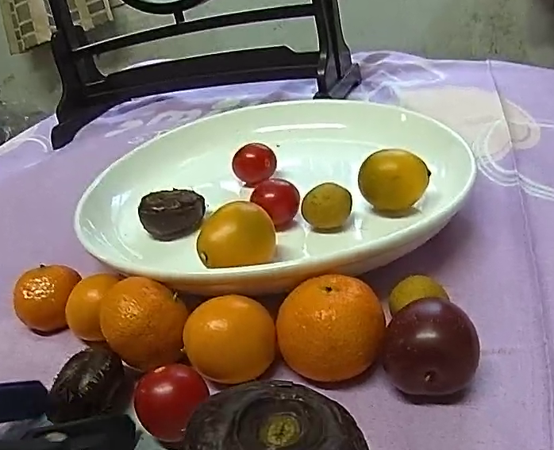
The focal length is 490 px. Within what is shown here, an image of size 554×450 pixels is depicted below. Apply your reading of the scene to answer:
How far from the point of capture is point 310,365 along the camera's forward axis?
187 millimetres

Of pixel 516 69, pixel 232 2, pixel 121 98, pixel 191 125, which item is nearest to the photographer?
pixel 191 125

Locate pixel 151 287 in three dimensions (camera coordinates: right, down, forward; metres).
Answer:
(-0.055, 0.026, 0.210)

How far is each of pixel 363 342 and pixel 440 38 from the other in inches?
40.31

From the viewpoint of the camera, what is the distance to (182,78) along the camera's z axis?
0.570 m

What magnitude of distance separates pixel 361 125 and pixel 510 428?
27.8 cm

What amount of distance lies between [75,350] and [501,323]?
8.45 inches

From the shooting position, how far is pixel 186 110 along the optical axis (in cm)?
55.1

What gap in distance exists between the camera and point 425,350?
169 mm

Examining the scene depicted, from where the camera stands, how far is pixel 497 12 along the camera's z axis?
0.937 m

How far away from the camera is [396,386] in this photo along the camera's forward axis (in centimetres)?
18.1

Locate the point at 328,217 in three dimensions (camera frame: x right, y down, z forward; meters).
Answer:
(0.029, -0.004, 0.276)

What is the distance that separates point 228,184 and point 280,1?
90.3 centimetres

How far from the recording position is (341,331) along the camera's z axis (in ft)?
0.600

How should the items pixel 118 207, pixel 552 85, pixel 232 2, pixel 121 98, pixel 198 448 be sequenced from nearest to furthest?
pixel 198 448
pixel 118 207
pixel 552 85
pixel 121 98
pixel 232 2

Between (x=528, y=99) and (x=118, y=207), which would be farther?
(x=528, y=99)

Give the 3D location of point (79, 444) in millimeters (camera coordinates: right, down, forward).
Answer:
(-67, 71, 143)

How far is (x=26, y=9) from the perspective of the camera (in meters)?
1.043

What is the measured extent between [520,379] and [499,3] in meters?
1.013

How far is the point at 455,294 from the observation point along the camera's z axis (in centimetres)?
22.9

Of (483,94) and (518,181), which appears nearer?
(518,181)

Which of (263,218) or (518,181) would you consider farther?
(518,181)

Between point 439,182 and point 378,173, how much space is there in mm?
49
